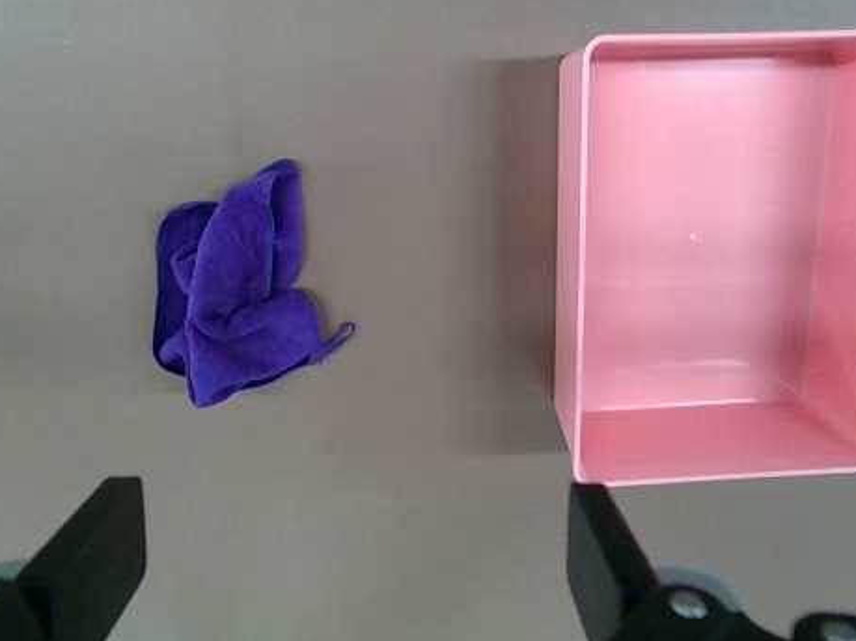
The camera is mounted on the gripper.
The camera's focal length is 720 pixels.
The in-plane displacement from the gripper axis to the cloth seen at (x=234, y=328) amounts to 11.7 centimeters left and 5.4 centimeters down.
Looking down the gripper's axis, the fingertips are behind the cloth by 36.9 centimeters.
